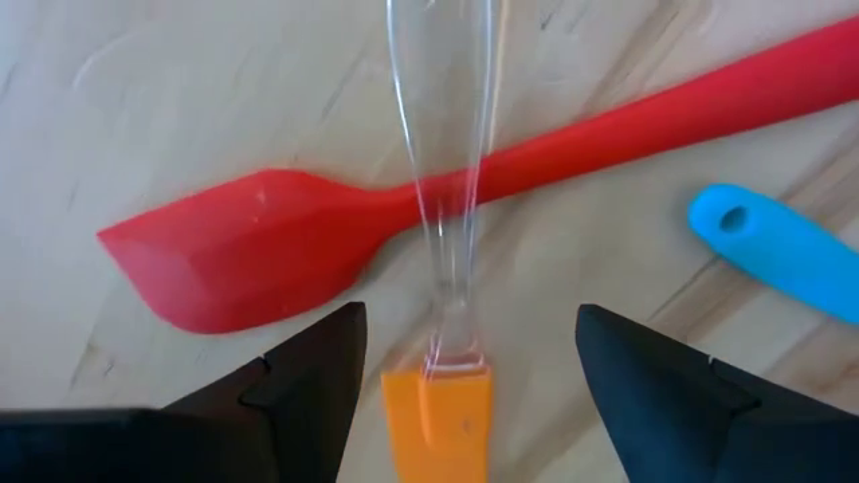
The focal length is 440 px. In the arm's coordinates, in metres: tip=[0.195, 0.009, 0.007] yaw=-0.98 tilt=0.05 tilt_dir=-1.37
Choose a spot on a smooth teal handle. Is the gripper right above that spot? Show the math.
Smooth teal handle: pixel (780, 247)
Going straight down, the gripper lands at: (469, 303)
Error right in the image ≈ 0.075 m
Error up in the image ≈ 0.018 m
Image right, in the arm's axes = (cos(yaw), sin(yaw)) = (cos(-0.98), sin(-0.98)) = (0.557, -0.830)
Image up, in the arm's axes = (-sin(yaw), cos(yaw)) = (0.830, 0.557)
Move = error right · image right + error up · image up = 0.075 · (0.557, -0.830) + 0.018 · (0.830, 0.557) = (0.057, -0.052) m
New position = tip + move = (0.195, 0.009) + (0.057, -0.052) = (0.252, -0.043) m
Length of the move = √(0.057² + (-0.052)²) = 0.077 m
Lined up (within 0.02 m)? 0.077 ≥ 0.02, so no
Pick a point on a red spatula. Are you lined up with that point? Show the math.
Red spatula: pixel (246, 254)
Going straight down, the gripper lands at: (469, 303)
Error right in the image ≈ -0.057 m
Error up in the image ≈ 0.016 m
Image right, in the arm's axes = (cos(yaw), sin(yaw)) = (cos(-0.98), sin(-0.98)) = (0.557, -0.830)
Image up, in the arm's axes = (-sin(yaw), cos(yaw)) = (0.830, 0.557)
Move = error right · image right + error up · image up = -0.057 · (0.557, -0.830) + 0.016 · (0.830, 0.557) = (-0.018, 0.056) m
New position = tip + move = (0.195, 0.009) + (-0.018, 0.056) = (0.177, 0.065) m
Length of the move = √((-0.018)² + 0.056²) = 0.059 m
Lined up (within 0.02 m)? 0.059 ≥ 0.02, so no
